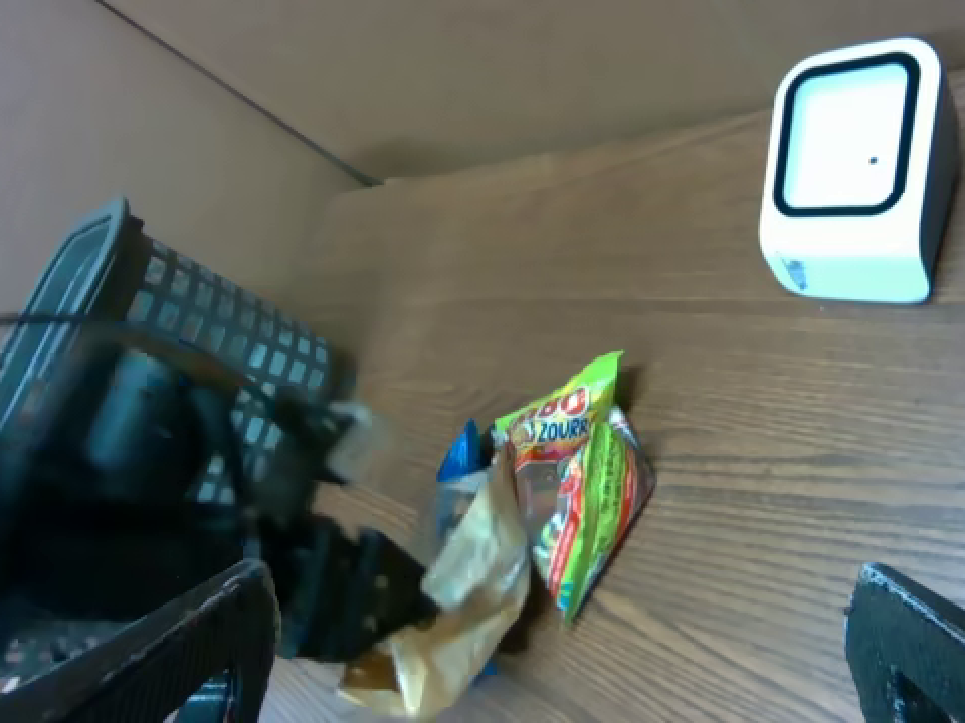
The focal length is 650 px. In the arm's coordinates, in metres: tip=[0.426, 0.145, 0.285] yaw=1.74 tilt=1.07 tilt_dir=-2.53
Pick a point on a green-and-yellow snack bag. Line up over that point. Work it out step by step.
Green-and-yellow snack bag: at (582, 478)
Spot straight below the gripper: (947, 669)
Gap right in the picture ≈ -0.176 m
Gap up in the picture ≈ 0.113 m
Picture right, in the arm's axes = (cos(yaw), sin(yaw)) = (cos(1.74), sin(1.74)) = (-0.168, 0.986)
Picture up, in the arm's axes = (-sin(yaw), cos(yaw)) = (-0.986, -0.168)
Move = gap right · picture right + gap up · picture up = -0.176 · (-0.168, 0.986) + 0.113 · (-0.986, -0.168) = (-0.082, -0.193) m
Target = tip + move = (0.426, 0.145) + (-0.082, -0.193) = (0.344, -0.048) m
Distance to move = √((-0.082)² + (-0.193)²) = 0.210 m
Lined up before the move (within 0.02 m)? 0.210 ≥ 0.02, so no
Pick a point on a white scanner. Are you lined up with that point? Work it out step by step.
White scanner: at (857, 171)
Spot straight below the gripper: (947, 669)
Gap right in the picture ≈ 0.026 m, after correcting for the viewing angle (in raw pixels, the point is left of the landing spot)
Gap up in the picture ≈ 0.237 m
Picture right, in the arm's axes = (cos(yaw), sin(yaw)) = (cos(1.74), sin(1.74)) = (-0.168, 0.986)
Picture up, in the arm's axes = (-sin(yaw), cos(yaw)) = (-0.986, -0.168)
Move = gap right · picture right + gap up · picture up = 0.026 · (-0.168, 0.986) + 0.237 · (-0.986, -0.168) = (-0.238, -0.014) m
Target = tip + move = (0.426, 0.145) + (-0.238, -0.014) = (0.188, 0.131) m
Distance to move = √((-0.238)² + (-0.014)²) = 0.238 m
Lined up (within 0.02 m)? 0.238 ≥ 0.02, so no
